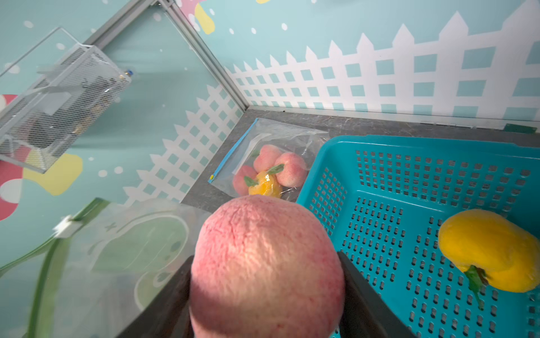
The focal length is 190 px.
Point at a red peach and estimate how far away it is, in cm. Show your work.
Pixel: (291, 177)
Edge pixels: (287, 152), (294, 187)
Size in pixels = √((294 - 287)² + (187 - 152)²) = 36 px
Actual size ≈ 8.5 cm
Depth = focal length · actual size / size in pixels = 190 · 8.5 / 36 = 44.9 cm
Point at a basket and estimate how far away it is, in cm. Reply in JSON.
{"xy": [385, 187], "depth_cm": 33.4}
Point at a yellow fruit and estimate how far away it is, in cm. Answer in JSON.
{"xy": [481, 240], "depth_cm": 20.2}
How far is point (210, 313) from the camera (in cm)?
7.2
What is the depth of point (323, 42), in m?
0.393
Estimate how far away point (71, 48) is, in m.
0.461
